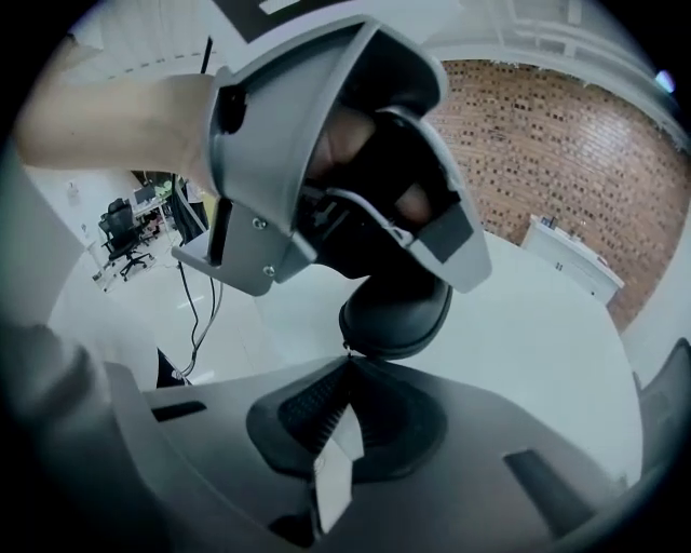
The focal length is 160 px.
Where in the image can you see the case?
(396, 314)

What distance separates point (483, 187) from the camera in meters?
1.369
